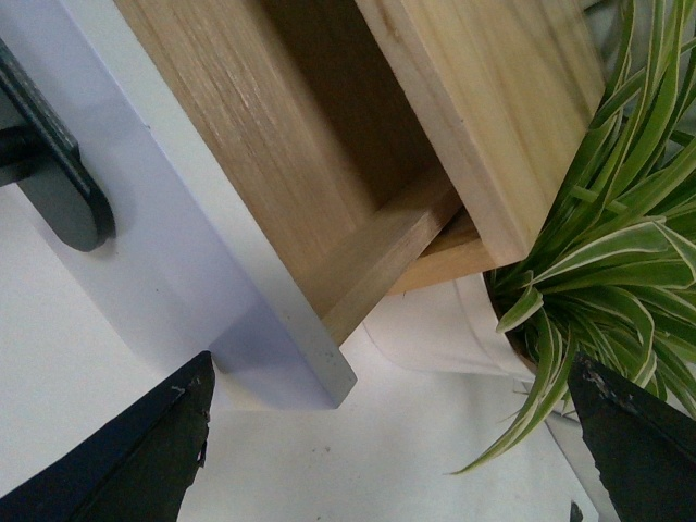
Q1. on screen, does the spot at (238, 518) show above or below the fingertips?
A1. below

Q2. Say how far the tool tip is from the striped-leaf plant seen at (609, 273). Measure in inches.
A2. ~8 inches

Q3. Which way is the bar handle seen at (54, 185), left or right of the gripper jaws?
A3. left

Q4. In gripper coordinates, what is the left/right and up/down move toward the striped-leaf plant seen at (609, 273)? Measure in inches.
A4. right: 5 inches / down: 2 inches

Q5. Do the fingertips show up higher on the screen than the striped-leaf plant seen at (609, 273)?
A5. no

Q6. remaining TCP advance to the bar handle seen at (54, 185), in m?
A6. ~0.01 metres

